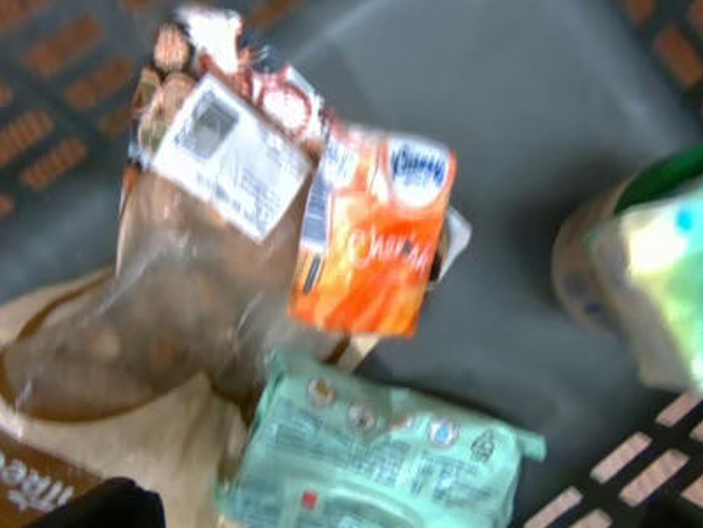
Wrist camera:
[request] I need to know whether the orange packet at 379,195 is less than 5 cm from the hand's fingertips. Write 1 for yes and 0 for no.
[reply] 0
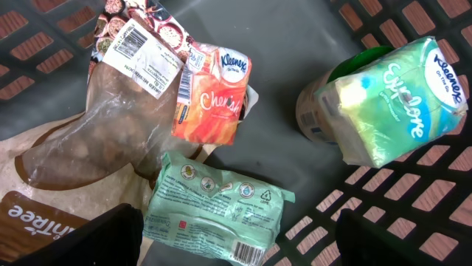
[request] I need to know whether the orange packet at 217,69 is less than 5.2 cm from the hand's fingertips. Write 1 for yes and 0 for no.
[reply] 0
